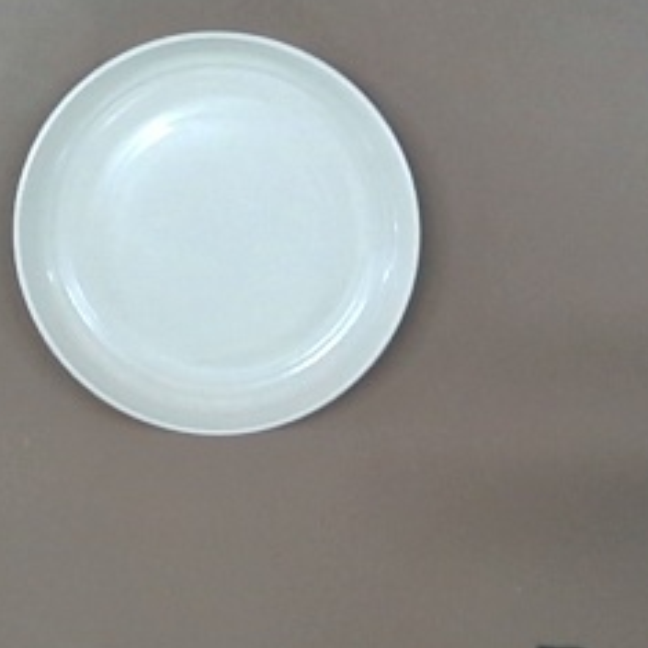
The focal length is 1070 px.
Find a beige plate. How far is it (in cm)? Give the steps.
Location: (219, 233)
Edge pixels: (15, 234), (420, 234)
Apparent size = 420 - 15 = 405 px
Physical size ≈ 19.8 cm
Depth = focal length · physical size / apparent size = 1070 · 19.8 / 405 = 52.3 cm
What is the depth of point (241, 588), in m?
0.574
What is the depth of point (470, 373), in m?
0.557
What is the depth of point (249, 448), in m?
0.563
